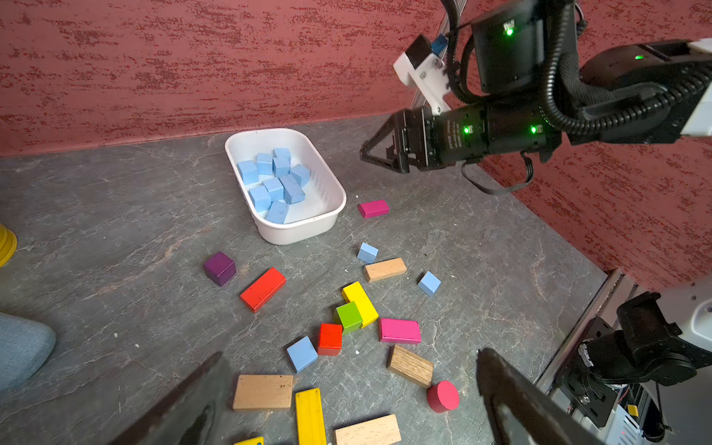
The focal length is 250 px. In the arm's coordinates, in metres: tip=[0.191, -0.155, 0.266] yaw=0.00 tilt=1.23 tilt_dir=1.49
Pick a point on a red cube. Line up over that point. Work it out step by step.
Red cube: at (329, 339)
Where the gripper would land: (301, 432)
Gap right in the picture ≈ 0.023 m
Gap up in the picture ≈ 0.088 m
Picture right, in the arm's axes = (cos(yaw), sin(yaw)) = (cos(0.00), sin(0.00)) = (1.000, 0.000)
Picture up, in the arm's axes = (-sin(yaw), cos(yaw)) = (0.000, 1.000)
Move = gap right × picture right + gap up × picture up = 0.023 × (1.000, 0.000) + 0.088 × (0.000, 1.000) = (0.023, 0.088) m
New position = tip + move = (0.191, -0.155) + (0.023, 0.088) = (0.214, -0.067) m
Distance to move = √(0.023² + 0.088²) = 0.091 m
Lined up to begin with (within 0.02 m)? 0.091 ≥ 0.02, so no
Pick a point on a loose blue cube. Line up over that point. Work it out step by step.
Loose blue cube: at (301, 353)
Where the gripper would land: (301, 432)
Gap right in the picture ≈ -0.010 m
Gap up in the picture ≈ 0.074 m
Picture right, in the arm's axes = (cos(yaw), sin(yaw)) = (cos(0.00), sin(0.00)) = (1.000, 0.000)
Picture up, in the arm's axes = (-sin(yaw), cos(yaw)) = (0.000, 1.000)
Move = gap right × picture right + gap up × picture up = -0.010 × (1.000, 0.000) + 0.074 × (0.000, 1.000) = (-0.010, 0.074) m
New position = tip + move = (0.191, -0.155) + (-0.010, 0.074) = (0.181, -0.081) m
Distance to move = √((-0.010)² + 0.074²) = 0.075 m
Lined up to begin with (within 0.02 m)? 0.075 ≥ 0.02, so no
